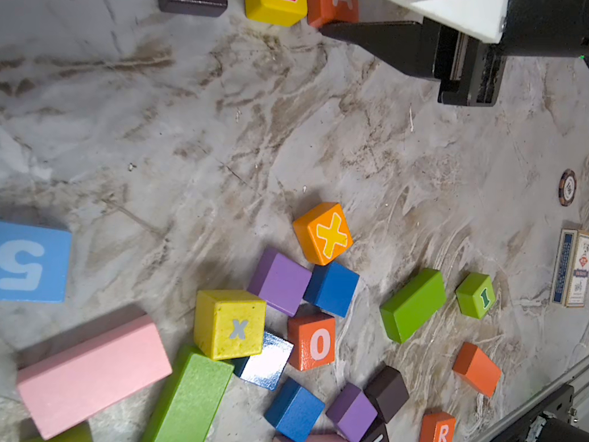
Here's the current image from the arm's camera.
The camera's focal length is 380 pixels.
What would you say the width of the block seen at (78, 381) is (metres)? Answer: 0.032 metres
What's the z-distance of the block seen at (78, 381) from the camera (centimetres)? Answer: 17.7 centimetres
